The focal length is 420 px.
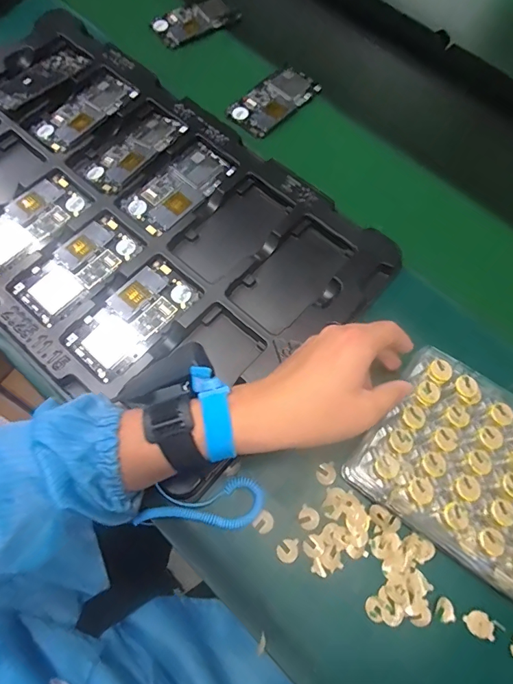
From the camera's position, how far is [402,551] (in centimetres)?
35.7

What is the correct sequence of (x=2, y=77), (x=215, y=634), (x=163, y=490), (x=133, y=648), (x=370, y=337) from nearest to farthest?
1. (x=370, y=337)
2. (x=163, y=490)
3. (x=133, y=648)
4. (x=215, y=634)
5. (x=2, y=77)

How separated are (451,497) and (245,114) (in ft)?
1.64

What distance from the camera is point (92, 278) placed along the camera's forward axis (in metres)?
0.44

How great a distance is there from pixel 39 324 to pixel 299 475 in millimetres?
289

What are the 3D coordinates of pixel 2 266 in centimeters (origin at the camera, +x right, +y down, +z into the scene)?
(-26.6, -7.9, 44.3)

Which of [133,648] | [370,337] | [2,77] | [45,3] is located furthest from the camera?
[45,3]

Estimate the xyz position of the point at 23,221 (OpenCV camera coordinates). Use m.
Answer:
(-0.257, -0.134, 0.467)

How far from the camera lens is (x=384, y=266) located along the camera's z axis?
0.43 metres

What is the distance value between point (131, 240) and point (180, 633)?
1.364 feet

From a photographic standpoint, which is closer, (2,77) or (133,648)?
(133,648)

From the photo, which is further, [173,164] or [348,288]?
[173,164]

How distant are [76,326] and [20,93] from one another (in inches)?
13.26

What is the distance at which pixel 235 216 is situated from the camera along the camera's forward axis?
18.47 inches

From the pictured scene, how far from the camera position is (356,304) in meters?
0.43

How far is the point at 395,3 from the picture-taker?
36.78 inches

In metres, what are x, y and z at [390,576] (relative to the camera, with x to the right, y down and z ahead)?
(0.111, 0.195, 0.351)

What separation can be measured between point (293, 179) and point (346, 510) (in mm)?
340

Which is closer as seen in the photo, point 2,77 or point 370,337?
point 370,337

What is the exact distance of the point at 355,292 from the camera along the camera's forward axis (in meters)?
0.43

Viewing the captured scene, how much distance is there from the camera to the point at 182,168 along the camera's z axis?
490mm

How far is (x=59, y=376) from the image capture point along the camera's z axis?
0.39m

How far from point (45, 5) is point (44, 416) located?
0.68 meters
